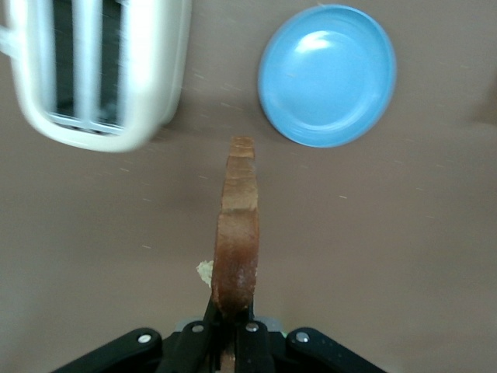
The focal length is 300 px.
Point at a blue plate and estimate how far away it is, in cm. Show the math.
Location: (327, 73)
Edge pixels: (260, 67), (394, 84)
Size in pixels = sqrt((394 - 260)^2 + (84 - 67)^2) = 135 px
Real size ≈ 20.4 cm
Depth = focal length * real size / size in pixels = 300 * 20.4 / 135 = 45.3 cm
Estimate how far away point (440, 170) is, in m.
0.55
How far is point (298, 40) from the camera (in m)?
0.43
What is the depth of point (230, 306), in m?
0.13
